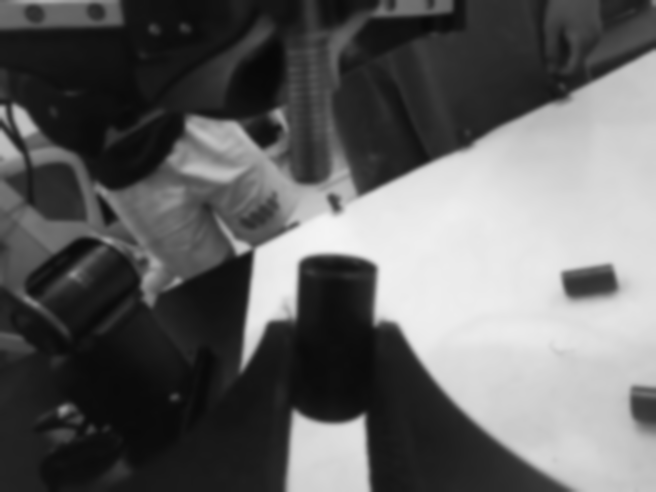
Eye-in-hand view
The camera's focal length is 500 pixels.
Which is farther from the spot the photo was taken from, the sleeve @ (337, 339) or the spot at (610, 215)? spot at (610, 215)
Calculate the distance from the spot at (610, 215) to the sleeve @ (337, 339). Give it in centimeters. 39.9
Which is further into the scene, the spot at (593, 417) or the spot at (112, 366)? spot at (112, 366)
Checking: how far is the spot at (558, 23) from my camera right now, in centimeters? 67.2
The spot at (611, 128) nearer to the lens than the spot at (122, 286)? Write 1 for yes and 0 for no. 0
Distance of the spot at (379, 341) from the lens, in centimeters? 10.4
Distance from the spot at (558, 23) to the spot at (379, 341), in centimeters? 70.2
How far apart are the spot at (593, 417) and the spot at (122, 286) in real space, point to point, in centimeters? 38.1
